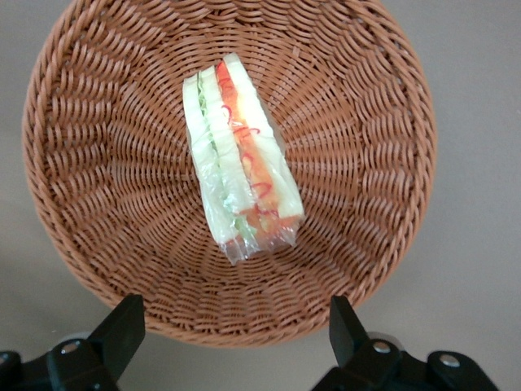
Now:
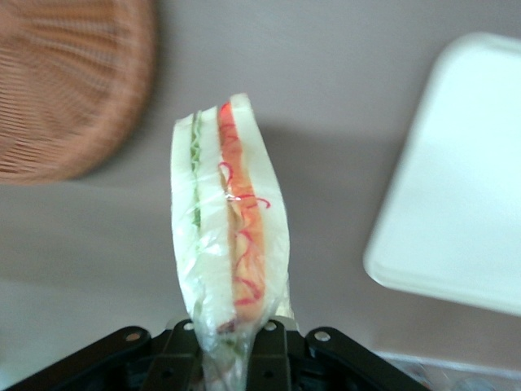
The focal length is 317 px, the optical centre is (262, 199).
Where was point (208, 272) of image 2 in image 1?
moved
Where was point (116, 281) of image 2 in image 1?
out of view
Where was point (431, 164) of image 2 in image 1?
out of view
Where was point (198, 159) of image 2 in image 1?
moved
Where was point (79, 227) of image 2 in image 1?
[181, 366]
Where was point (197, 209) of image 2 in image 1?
moved
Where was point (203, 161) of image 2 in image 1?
moved
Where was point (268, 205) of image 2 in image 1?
moved
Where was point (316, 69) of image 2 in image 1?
[509, 298]
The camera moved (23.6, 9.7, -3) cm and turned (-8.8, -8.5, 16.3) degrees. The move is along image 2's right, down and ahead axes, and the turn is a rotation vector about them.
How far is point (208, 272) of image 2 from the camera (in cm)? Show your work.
In image 1: it moved, so can't triangulate
Depth ≈ 11.3 cm
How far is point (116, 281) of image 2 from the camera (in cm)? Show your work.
In image 1: out of view, so can't triangulate
Depth ≈ 41.6 cm
